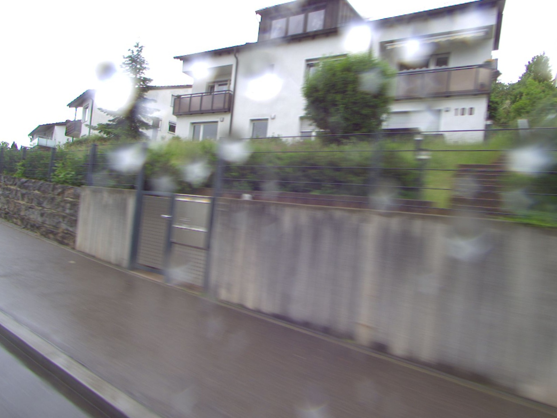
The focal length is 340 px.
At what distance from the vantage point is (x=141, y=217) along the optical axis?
6418 millimetres

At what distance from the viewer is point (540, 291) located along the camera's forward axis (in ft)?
10.3

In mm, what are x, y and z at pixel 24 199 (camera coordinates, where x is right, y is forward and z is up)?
(-7686, 10512, 278)

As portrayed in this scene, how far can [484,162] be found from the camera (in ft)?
29.1

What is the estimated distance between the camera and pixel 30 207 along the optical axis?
995 cm

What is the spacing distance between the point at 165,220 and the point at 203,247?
117 cm

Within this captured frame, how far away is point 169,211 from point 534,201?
17.0 ft

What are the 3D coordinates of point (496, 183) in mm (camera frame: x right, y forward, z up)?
(4030, 6319, 456)

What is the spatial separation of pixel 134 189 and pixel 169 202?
1.51m

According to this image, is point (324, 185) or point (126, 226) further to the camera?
point (126, 226)

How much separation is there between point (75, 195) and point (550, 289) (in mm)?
9479

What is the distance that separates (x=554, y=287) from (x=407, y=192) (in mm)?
2591

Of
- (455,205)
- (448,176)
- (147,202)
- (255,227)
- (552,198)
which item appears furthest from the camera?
(448,176)

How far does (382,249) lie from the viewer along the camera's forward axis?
3.93 meters

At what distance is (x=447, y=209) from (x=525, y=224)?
140cm

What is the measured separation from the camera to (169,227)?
605 cm

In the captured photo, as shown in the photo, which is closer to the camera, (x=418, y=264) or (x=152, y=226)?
(x=418, y=264)

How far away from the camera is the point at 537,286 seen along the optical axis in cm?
312

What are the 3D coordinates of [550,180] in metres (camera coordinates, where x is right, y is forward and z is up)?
(2.63, 3.30, 0.27)

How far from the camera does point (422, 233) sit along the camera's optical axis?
12.2ft

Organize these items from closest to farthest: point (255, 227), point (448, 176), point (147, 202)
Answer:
point (255, 227)
point (147, 202)
point (448, 176)

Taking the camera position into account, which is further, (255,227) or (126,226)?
(126,226)

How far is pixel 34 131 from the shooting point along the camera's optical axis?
50.4 meters
